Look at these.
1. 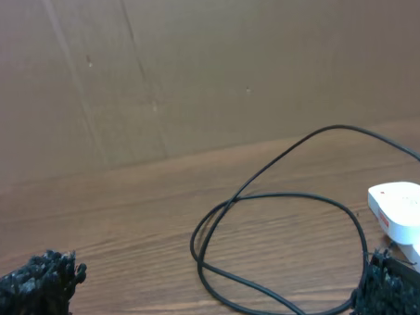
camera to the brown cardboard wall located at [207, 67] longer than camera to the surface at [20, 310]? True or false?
true
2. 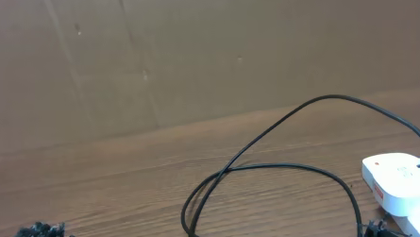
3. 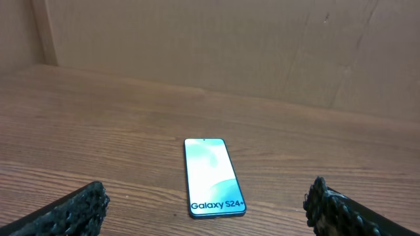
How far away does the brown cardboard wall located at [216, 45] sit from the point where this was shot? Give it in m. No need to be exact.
Looks like 0.56 m.
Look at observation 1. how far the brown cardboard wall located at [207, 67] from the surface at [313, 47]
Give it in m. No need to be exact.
About 0.20 m apart.
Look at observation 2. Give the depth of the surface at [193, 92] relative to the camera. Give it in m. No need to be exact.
Depth: 0.63 m.
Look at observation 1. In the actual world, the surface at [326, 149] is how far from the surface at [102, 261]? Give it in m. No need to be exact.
0.41 m or so.
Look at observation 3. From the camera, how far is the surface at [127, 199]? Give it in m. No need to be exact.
The surface at [127, 199] sits about 0.28 m away.
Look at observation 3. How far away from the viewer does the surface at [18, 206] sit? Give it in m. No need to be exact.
Close to 0.25 m.
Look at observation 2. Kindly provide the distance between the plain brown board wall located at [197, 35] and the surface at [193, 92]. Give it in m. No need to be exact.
Around 0.11 m, point to point.
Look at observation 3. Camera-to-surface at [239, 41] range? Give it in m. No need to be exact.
The depth is 0.55 m.
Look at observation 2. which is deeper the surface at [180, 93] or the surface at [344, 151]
The surface at [180, 93] lies farther out.
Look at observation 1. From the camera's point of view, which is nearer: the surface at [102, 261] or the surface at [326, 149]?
Should be the surface at [102, 261].
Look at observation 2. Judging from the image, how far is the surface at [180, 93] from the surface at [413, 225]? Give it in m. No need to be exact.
Estimated: 0.46 m.
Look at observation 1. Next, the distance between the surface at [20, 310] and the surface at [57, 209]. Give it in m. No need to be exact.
My estimate is 0.55 m.
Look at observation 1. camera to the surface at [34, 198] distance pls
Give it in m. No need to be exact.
The depth is 0.63 m.
